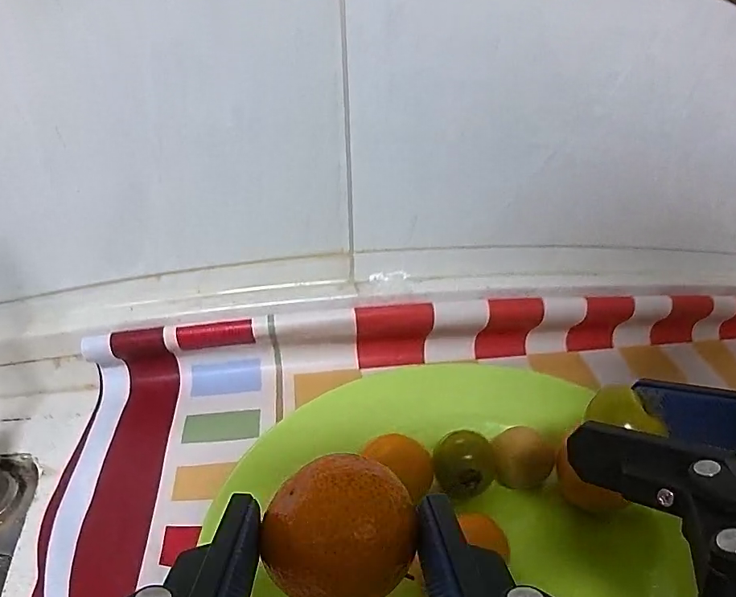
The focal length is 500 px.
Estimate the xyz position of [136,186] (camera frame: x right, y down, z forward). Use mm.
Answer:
(-119, -63, 234)

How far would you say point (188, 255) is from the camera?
0.852 feet

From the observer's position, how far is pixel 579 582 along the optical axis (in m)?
0.16

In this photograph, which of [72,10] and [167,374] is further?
[167,374]

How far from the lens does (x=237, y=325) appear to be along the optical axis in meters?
0.26

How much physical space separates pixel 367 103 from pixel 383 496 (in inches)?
7.55

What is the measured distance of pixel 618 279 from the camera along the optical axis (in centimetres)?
29.8

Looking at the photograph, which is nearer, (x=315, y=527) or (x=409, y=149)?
(x=315, y=527)

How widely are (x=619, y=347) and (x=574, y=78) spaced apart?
0.17 m

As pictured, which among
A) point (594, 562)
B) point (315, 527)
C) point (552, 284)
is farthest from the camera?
point (552, 284)

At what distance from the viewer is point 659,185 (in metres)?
0.28

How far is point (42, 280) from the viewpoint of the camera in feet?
0.81

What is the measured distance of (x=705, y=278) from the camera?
30.9 cm

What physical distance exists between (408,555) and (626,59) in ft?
0.91

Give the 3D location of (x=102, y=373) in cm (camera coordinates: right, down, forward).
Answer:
(-15.9, 4.0, 26.4)

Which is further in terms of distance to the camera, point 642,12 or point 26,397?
point 26,397

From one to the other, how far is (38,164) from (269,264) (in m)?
0.14

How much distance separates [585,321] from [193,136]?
9.70 inches

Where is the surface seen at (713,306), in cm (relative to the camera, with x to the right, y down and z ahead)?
(24.8, -0.5, 29.3)

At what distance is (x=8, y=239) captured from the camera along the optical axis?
9.09 inches

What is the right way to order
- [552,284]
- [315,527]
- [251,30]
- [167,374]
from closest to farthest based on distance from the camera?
1. [315,527]
2. [251,30]
3. [167,374]
4. [552,284]

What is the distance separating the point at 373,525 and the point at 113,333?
0.21m

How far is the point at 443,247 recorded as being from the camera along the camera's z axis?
0.28 metres
